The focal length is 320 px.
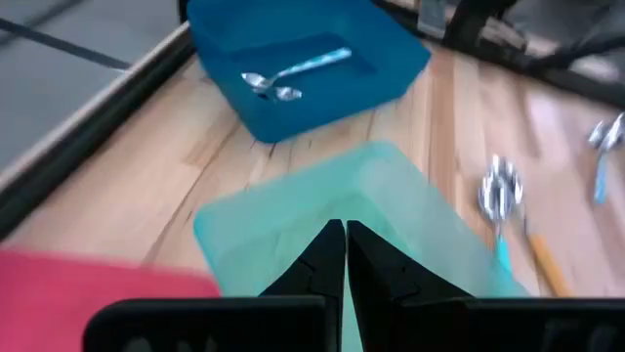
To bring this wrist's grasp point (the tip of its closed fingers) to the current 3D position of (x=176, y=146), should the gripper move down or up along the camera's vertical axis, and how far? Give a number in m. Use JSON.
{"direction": "up", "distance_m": 0.052}

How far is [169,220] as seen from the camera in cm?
26.7

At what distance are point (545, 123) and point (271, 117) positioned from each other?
443 millimetres

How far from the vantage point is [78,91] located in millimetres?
1376

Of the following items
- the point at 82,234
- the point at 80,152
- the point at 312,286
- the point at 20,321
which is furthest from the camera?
the point at 80,152

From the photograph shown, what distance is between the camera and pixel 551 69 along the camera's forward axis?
0.56 meters

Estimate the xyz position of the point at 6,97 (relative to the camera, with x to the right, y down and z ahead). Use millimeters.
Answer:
(-1261, -334, 1279)

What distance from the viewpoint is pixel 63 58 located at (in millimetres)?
1470

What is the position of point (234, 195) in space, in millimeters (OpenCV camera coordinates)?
(-76, 15, 296)

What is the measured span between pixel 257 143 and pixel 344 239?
26.5 cm

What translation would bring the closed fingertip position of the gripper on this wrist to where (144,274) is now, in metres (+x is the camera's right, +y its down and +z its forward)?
(-0.139, 0.052, 0.126)

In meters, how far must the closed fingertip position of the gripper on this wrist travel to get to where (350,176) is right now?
0.23

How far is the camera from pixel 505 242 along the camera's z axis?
0.32 m

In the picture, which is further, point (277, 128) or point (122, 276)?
point (277, 128)

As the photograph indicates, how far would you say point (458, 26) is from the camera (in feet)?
1.77

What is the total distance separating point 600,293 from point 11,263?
52.0 centimetres

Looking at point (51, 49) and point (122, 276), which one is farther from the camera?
point (51, 49)

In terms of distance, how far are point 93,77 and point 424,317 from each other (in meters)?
1.80

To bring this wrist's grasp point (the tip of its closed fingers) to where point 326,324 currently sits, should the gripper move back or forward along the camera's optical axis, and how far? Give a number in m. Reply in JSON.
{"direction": "back", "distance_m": 0.074}

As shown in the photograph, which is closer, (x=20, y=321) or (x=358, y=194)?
(x=20, y=321)

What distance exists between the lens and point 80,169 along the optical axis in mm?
275

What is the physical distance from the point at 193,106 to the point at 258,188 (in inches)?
5.06

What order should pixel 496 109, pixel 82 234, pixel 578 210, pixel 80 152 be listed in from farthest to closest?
pixel 496 109 → pixel 578 210 → pixel 80 152 → pixel 82 234

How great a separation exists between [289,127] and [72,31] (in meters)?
1.88

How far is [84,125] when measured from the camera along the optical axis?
28.5 centimetres

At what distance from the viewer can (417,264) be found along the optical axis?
0.07 meters

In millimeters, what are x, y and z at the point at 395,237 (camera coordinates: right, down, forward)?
(78, 56, 308)
